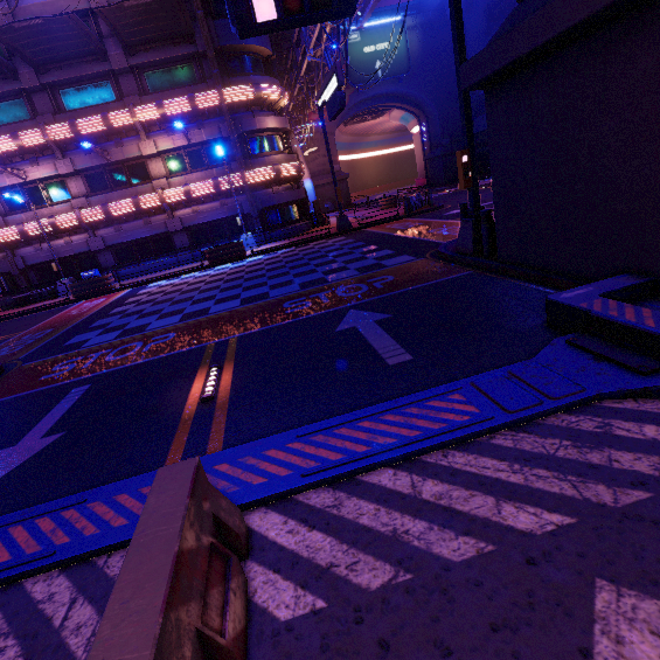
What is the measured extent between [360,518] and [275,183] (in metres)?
24.9

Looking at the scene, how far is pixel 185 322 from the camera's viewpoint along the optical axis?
1019 centimetres

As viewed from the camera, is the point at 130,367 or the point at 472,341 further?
the point at 130,367

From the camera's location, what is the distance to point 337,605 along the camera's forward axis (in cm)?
243

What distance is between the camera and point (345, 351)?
19.9 ft

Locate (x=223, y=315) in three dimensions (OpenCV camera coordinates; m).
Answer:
(-2.88, -0.39, 9.97)

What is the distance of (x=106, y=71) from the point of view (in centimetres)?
2071

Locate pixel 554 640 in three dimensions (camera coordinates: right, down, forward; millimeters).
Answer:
(1162, 1614, 2051)

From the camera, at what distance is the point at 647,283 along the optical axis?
16.4 ft

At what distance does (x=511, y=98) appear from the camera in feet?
21.4

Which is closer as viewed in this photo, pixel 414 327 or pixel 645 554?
pixel 645 554

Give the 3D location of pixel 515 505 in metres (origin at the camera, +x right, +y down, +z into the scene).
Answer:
(1.35, 1.28, 2.84)

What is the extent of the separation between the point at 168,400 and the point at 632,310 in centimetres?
621

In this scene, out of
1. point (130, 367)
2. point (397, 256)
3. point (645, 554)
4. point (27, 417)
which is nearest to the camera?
point (645, 554)

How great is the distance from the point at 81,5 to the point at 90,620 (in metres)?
28.7

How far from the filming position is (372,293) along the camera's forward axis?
347 inches

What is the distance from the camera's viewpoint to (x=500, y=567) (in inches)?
96.5

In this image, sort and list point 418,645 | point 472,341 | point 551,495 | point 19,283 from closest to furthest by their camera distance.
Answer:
1. point 418,645
2. point 551,495
3. point 472,341
4. point 19,283

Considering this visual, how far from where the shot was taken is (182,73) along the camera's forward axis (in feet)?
71.8

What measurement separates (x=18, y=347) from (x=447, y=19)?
52792mm

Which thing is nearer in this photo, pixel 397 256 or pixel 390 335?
pixel 390 335

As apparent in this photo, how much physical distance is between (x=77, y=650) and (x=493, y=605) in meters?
2.68

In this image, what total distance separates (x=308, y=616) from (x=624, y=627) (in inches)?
67.2
